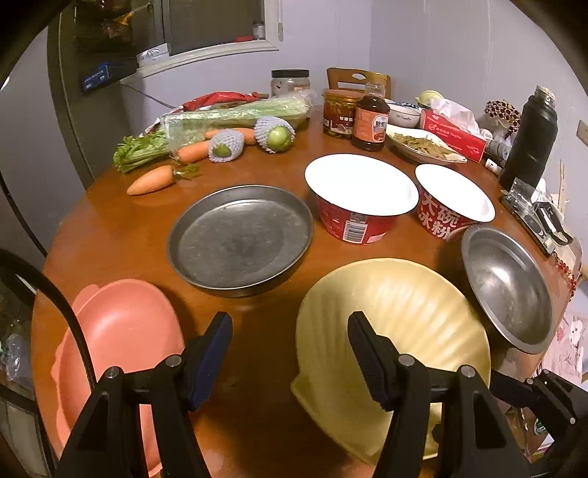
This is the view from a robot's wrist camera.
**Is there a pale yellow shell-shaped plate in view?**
Yes.

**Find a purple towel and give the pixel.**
I don't see the purple towel anywhere in the frame.

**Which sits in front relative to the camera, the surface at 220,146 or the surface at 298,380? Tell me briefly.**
The surface at 298,380, it seems.

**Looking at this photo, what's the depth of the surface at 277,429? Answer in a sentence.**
The camera is 11.3 centimetres from the surface at 277,429.

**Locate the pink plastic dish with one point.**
121,331

